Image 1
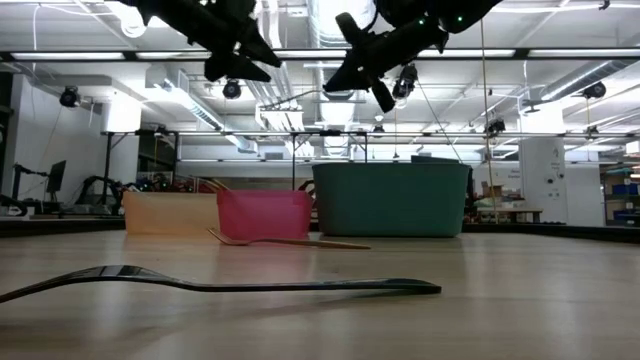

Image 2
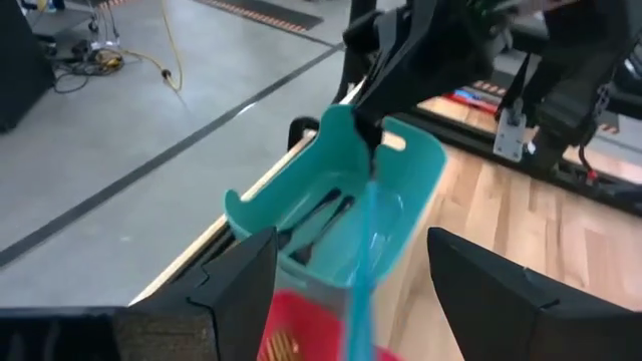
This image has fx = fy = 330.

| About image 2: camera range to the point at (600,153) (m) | 0.65 |
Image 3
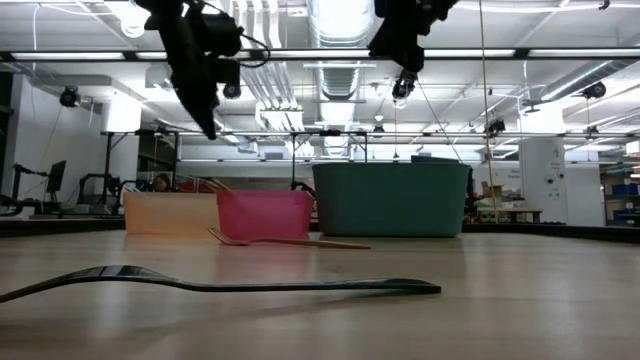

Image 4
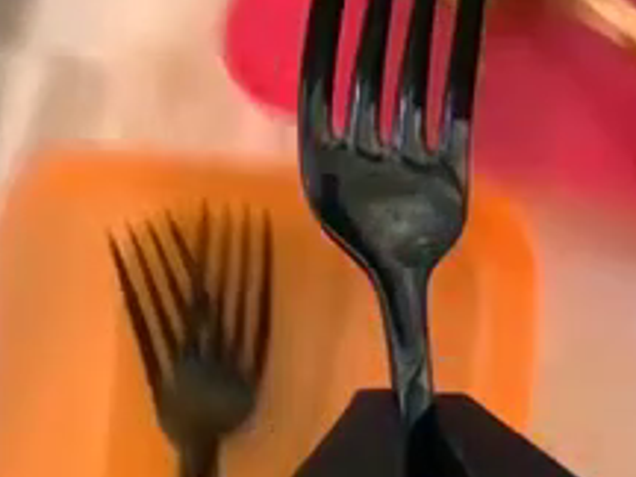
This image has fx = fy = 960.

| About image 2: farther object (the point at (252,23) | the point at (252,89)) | point at (252,23) |
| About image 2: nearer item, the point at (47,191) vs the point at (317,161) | point at (317,161) |
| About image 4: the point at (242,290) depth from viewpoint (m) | 0.27 |
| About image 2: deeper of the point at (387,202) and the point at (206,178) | point at (206,178) |
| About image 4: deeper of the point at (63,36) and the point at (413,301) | point at (63,36) |
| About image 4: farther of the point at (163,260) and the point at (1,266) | point at (163,260) |
